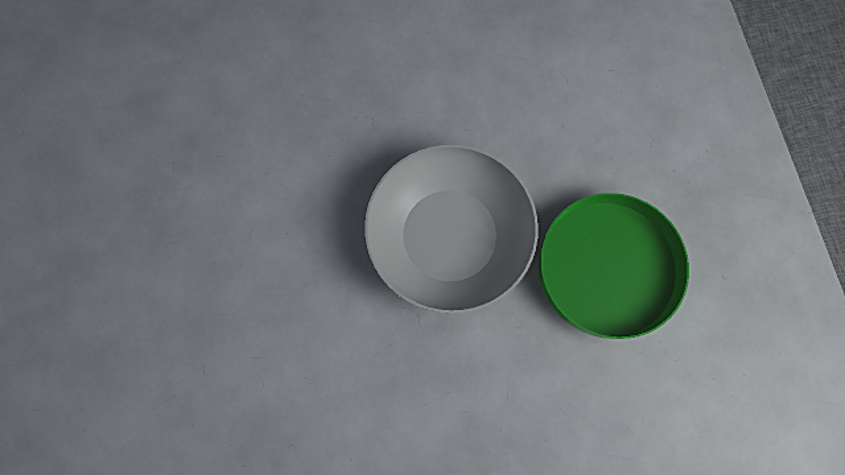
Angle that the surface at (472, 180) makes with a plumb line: 56°
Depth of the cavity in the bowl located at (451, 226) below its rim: 3.8 cm
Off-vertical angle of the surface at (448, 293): 55°
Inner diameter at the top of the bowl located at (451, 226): 16.0 cm
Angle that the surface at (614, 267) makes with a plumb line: 90°
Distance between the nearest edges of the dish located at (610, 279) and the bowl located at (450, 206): 1.1 cm
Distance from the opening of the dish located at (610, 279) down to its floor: 2.4 cm
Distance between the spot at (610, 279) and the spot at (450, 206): 17.6 cm
